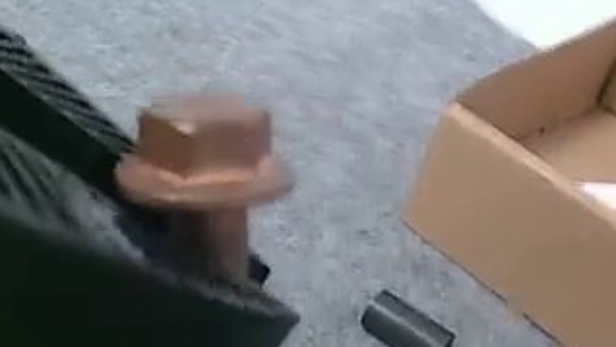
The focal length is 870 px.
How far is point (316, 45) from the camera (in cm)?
51.9
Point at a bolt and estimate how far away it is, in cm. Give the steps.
Position in the image: (202, 163)
Edges: (139, 139), (264, 202)
Apparent size = sqrt((264 - 139)^2 + (202 - 139)^2) = 140 px
True size: about 1.8 cm
Depth = focal length * true size / apparent size = 870 * 1.8 / 140 = 11.2 cm
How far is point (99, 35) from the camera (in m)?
0.49
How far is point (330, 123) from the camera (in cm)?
46.3
